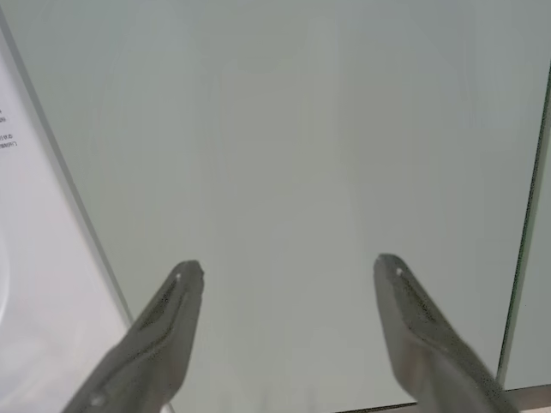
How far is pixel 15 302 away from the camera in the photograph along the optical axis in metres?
0.434

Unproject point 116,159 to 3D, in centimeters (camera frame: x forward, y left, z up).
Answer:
(36.1, 13.5, 3.9)

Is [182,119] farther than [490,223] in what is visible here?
No

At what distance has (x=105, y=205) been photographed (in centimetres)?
38.2

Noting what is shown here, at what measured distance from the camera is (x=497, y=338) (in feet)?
1.580

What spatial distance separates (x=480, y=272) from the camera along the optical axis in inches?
17.10

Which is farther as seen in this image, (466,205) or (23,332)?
(23,332)

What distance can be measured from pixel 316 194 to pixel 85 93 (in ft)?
0.682

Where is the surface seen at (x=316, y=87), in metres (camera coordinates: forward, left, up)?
(0.338, -0.033, 0.094)

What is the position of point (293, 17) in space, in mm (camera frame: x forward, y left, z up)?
(313, -13, 139)

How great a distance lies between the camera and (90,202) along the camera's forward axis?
1.246 feet

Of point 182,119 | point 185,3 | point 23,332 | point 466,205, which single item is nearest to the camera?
point 185,3

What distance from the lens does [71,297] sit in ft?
1.420

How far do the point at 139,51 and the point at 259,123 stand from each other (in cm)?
10.5

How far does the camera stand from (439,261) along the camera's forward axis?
1.393 feet

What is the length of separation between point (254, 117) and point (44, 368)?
0.383 metres

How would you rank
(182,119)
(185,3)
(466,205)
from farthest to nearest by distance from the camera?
(466,205), (182,119), (185,3)

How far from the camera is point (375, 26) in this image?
317 mm

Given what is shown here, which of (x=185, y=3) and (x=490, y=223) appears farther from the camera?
(x=490, y=223)

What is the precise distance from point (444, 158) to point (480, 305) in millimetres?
191

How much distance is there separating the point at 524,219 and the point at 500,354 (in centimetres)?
20.0

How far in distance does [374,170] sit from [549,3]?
0.184 m

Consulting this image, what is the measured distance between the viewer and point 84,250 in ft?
1.325
